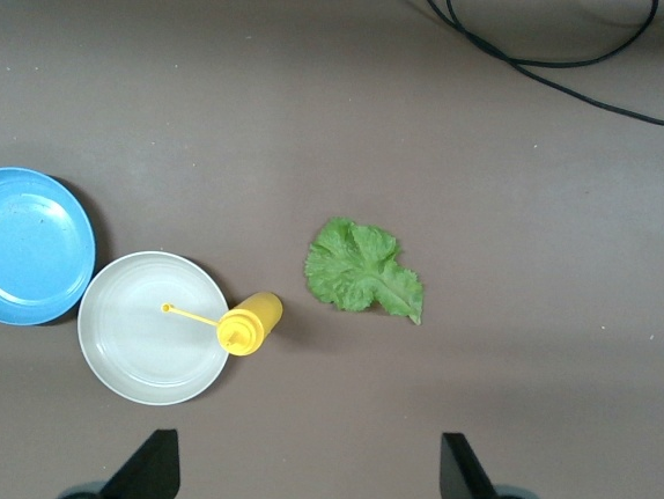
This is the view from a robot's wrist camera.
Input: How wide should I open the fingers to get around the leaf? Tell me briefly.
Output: Measured across, the leaf comes to 0.14m.
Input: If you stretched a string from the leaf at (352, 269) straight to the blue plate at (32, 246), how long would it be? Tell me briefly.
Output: The estimated distance from the blue plate at (32, 246) to the leaf at (352, 269) is 0.41m.
